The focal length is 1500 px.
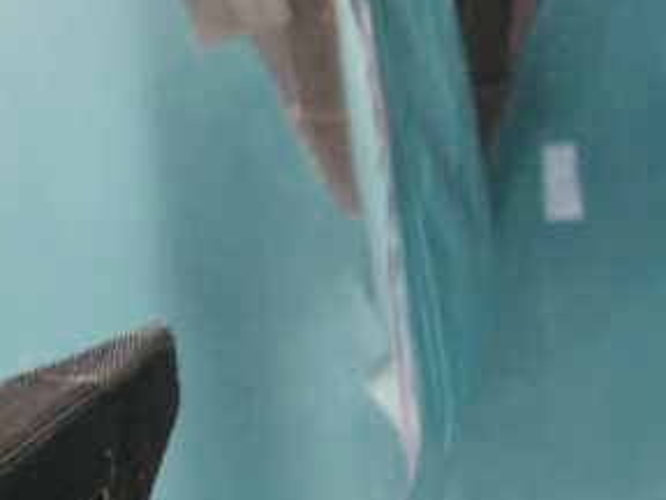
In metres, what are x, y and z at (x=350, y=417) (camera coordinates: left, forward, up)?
(-0.004, 0.375, -0.042)

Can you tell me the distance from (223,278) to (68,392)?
0.250 metres

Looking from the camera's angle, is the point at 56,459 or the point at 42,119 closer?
the point at 56,459

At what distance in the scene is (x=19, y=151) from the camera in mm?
379

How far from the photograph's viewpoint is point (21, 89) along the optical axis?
14.94 inches

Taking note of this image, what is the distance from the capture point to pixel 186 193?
1.240 feet

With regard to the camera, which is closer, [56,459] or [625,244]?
[56,459]

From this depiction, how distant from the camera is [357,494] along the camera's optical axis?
375 mm

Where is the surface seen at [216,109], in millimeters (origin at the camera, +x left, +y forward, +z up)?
(29, 379, 35)

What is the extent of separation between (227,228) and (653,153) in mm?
109

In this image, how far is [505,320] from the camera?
37.6 centimetres

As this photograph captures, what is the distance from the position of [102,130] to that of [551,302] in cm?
11.9

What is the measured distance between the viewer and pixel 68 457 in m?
0.121

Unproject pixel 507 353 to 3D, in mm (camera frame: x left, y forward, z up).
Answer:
(-44, 376, -26)

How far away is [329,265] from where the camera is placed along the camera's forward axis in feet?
1.237

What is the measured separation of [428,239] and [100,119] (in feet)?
0.555

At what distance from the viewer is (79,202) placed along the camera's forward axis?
0.378 m

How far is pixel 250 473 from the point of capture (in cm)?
37.5

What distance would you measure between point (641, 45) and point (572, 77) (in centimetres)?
2.0

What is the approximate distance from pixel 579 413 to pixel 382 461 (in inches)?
2.01

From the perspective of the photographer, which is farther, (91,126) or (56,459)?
(91,126)
